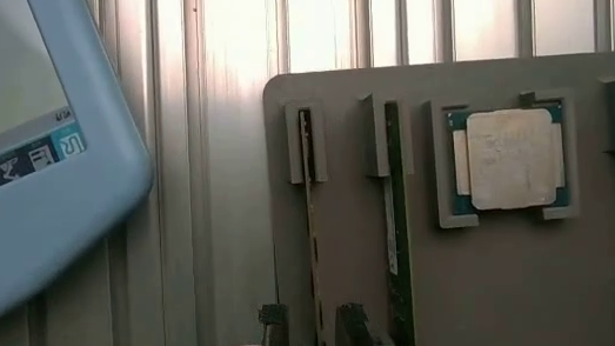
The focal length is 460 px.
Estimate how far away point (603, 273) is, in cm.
21.8
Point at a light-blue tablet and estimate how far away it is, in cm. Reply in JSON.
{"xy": [29, 157], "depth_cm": 18.2}
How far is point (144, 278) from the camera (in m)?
0.22
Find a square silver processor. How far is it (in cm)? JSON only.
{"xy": [510, 141], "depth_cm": 20.2}
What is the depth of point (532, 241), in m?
0.22
